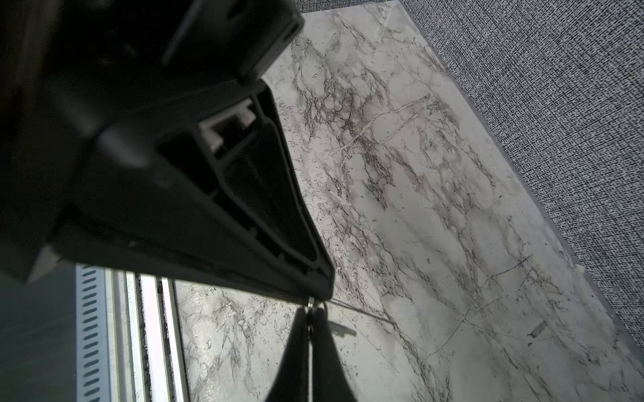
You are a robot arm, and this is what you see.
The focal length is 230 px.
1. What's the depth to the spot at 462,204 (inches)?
about 17.9in
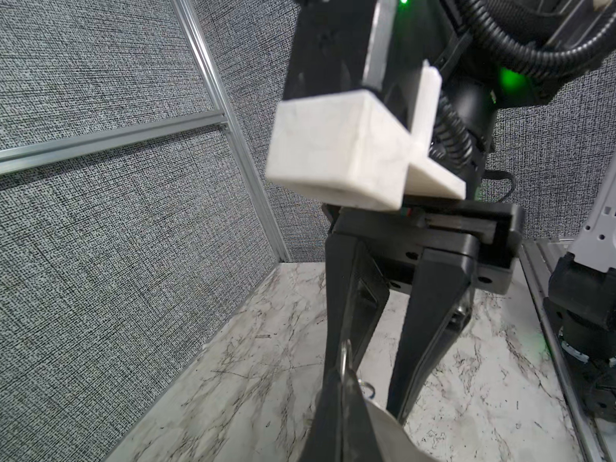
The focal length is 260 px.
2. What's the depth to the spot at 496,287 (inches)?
about 4.8in
